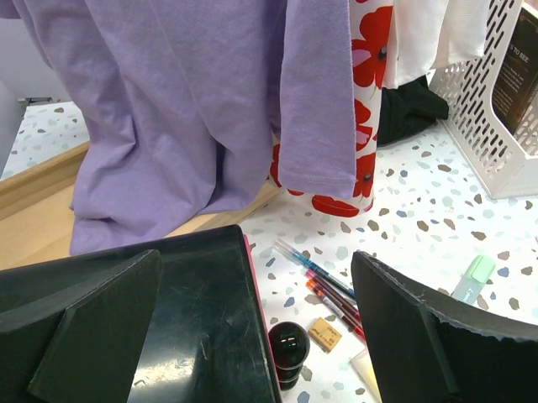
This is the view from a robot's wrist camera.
1. Should someone push the eraser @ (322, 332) rightward, as the camera sees it, to bring it within the gripper's reach?
no
2. Is nudging the eraser to the left in the camera frame the way to close the gap between it and the gripper?
yes
